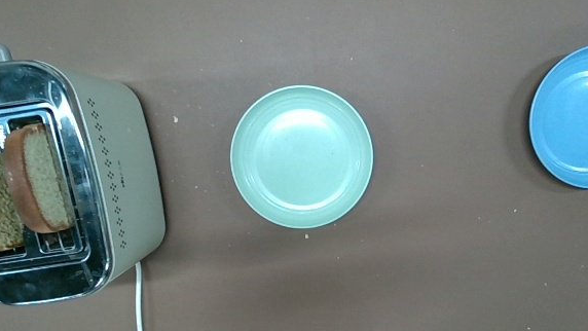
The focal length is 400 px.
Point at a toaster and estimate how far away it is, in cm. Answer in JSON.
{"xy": [90, 116], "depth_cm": 41.5}
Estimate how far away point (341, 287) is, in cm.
60.9
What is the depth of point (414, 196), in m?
0.589
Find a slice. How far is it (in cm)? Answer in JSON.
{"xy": [34, 178], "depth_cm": 36.3}
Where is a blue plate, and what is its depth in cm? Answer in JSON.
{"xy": [584, 109], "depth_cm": 56.2}
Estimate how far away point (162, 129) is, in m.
0.571
